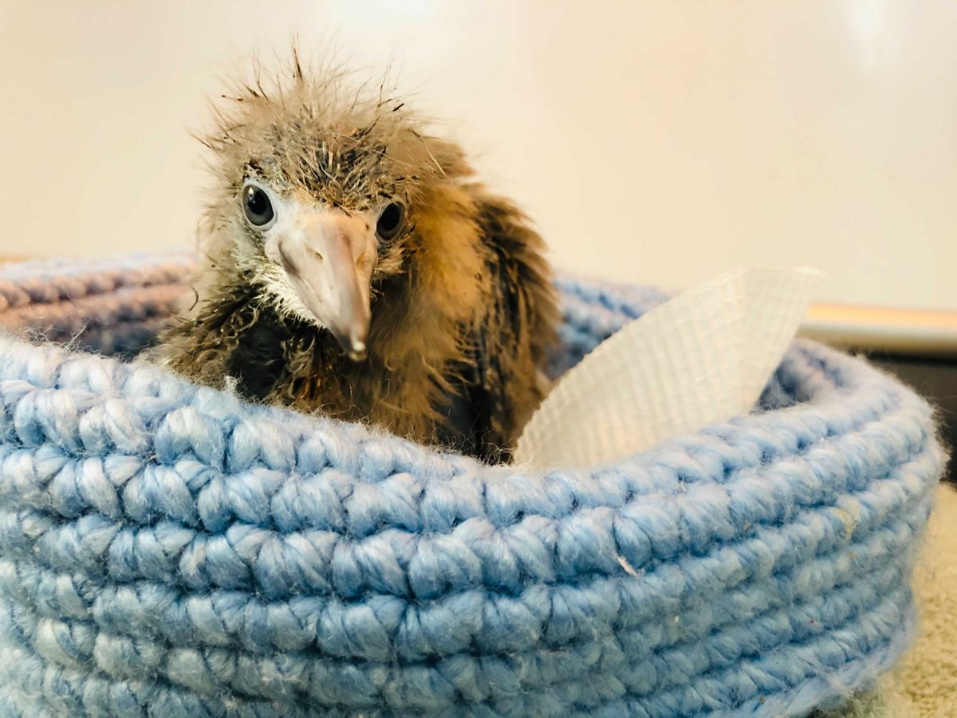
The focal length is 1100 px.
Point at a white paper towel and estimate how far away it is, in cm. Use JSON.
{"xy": [671, 368], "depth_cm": 29.3}
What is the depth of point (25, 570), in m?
0.217
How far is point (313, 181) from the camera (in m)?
0.257
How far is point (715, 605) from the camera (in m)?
0.220
